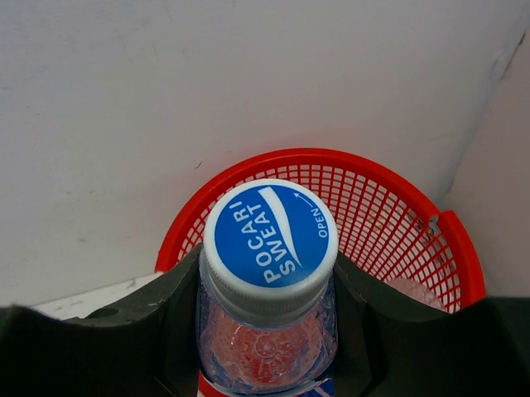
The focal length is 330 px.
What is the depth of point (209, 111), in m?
0.284
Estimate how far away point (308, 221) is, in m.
0.095
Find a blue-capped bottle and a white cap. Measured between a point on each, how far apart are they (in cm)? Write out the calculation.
Blue-capped bottle: pixel (267, 320), depth ≈ 8.8 cm
White cap: pixel (269, 254), depth ≈ 8.7 cm
Gap in the image plane ≈ 1.8 cm
Depth gap = 8.8 − 8.7 = 0.1 cm
Distance = √(gap in the image plane² + depth gap²) = √(1.8² + 0.1²) = 1.8 cm
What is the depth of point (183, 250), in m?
0.283
